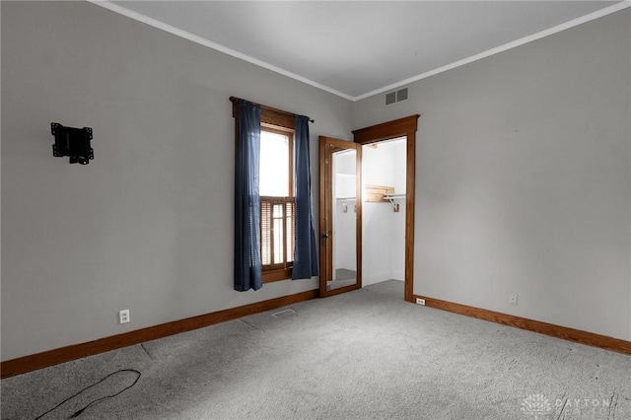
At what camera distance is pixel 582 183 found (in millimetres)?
2836

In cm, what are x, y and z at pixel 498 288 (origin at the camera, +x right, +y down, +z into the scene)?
(200, 86, 334)

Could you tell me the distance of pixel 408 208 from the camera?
4102mm

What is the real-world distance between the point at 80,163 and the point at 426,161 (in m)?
3.68

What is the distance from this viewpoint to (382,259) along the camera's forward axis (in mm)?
5336

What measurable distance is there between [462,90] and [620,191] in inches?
72.5

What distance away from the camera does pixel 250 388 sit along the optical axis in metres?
2.08

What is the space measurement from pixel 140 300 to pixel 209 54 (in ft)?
8.48

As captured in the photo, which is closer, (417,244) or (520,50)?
(520,50)

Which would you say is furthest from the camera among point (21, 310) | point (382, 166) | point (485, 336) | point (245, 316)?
point (382, 166)

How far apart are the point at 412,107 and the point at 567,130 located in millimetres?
1733

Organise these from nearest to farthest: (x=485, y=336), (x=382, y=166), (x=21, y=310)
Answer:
(x=21, y=310) → (x=485, y=336) → (x=382, y=166)

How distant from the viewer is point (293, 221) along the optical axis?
4.00 m

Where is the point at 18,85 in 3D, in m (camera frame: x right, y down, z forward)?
(-2.21, -0.93, 2.27)

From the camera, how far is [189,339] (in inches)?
114

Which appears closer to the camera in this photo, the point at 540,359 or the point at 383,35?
the point at 540,359

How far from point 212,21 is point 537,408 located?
3951mm

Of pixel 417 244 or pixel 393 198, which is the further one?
pixel 393 198

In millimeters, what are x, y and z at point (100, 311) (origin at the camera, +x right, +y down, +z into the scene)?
(-1840, 863, 2607)

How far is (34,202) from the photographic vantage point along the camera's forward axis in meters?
2.32

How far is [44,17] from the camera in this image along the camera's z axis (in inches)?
93.6

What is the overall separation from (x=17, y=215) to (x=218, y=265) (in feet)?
5.48

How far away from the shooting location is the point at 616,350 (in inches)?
104
